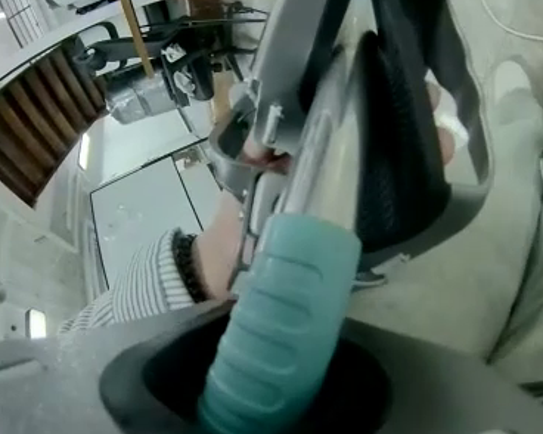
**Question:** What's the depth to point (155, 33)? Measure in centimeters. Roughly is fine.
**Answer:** It's 99 cm away.

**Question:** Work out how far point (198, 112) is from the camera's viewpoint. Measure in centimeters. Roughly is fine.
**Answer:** Looks like 348 cm.

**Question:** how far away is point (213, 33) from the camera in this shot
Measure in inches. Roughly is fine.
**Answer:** Maybe 48 in.

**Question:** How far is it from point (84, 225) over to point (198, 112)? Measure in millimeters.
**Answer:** Straight line: 2671 mm.

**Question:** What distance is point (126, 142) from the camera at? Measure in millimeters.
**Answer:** Its depth is about 3531 mm.

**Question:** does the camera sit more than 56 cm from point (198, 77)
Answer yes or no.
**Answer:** Yes

